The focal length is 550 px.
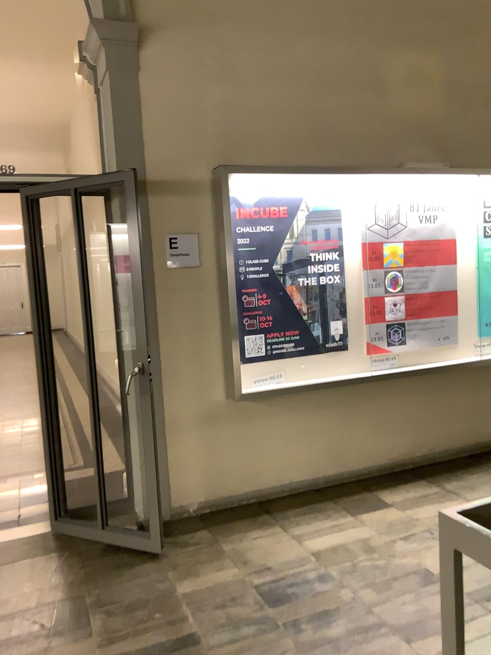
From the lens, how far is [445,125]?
4121 millimetres

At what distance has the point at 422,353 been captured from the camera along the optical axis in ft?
13.4

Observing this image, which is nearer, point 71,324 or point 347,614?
point 347,614

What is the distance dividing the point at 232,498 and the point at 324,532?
0.70 m

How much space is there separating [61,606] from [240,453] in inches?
57.2

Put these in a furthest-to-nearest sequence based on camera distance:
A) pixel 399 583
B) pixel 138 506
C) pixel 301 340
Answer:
1. pixel 301 340
2. pixel 138 506
3. pixel 399 583

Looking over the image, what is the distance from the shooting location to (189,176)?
3439 millimetres

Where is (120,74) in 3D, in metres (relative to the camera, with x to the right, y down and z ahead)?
(-0.73, -1.45, 3.22)

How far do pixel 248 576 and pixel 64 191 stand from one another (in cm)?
233

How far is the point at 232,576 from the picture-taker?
278 centimetres

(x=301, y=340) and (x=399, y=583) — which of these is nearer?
(x=399, y=583)

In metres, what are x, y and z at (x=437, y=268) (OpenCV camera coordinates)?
(1.46, -0.39, 4.13)

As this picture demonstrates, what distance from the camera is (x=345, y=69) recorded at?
3787 mm

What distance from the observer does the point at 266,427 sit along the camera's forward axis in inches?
147

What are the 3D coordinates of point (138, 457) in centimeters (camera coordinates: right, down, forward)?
(-59, 76, 302)

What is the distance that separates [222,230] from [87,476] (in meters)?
1.75

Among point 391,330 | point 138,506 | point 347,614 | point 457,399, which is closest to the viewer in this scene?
point 347,614

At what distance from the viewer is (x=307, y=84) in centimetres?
369

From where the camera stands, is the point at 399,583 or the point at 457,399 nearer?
the point at 399,583

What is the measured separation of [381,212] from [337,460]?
1.82m

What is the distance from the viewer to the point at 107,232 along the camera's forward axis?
3166 millimetres

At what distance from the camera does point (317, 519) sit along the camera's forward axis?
3.40 metres

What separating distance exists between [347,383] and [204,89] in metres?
2.22
